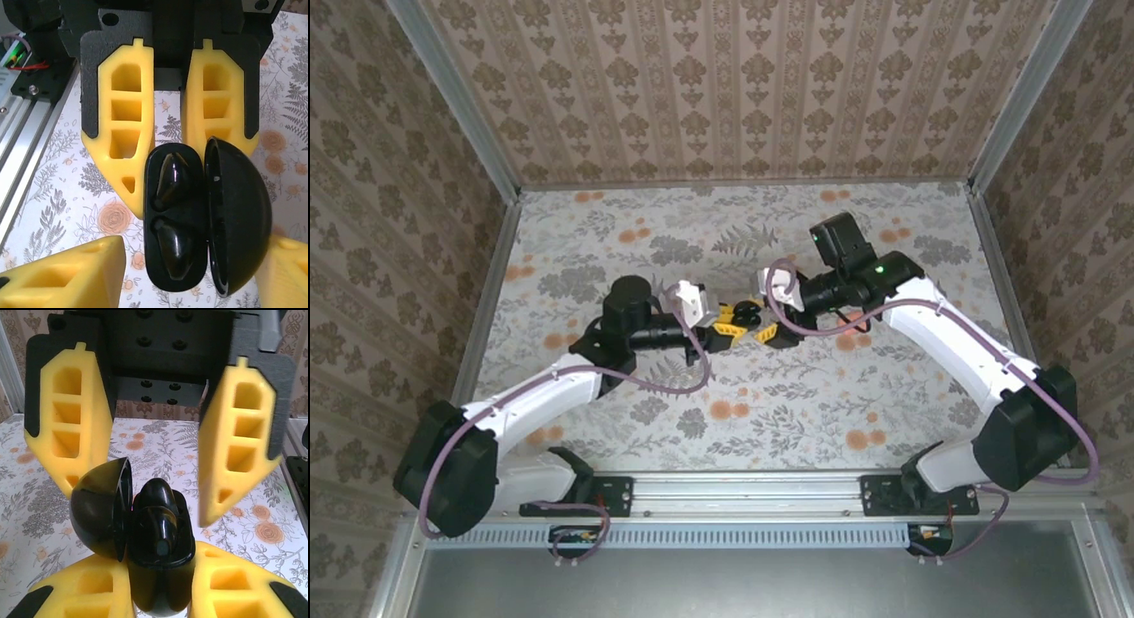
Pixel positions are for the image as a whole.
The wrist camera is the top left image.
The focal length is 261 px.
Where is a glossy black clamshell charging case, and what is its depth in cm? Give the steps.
Pixel: (173, 283)
Endpoints: (144, 217), (271, 217)
Apparent size = 271 - 144 = 127 px
Physical size ≈ 3.9 cm
Distance = focal length · physical size / apparent size = 261 · 3.9 / 127 = 8.0 cm
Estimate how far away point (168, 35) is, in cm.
11.4
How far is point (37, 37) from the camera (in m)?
0.374
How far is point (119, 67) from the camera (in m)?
0.092
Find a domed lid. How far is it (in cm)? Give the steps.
Pixel: (236, 214)
Endpoints: (235, 147), (244, 284)
Apparent size = √((244 - 235)² + (284 - 147)²) = 137 px
Physical size ≈ 3.8 cm
Distance = focal length · physical size / apparent size = 261 · 3.8 / 137 = 7.2 cm
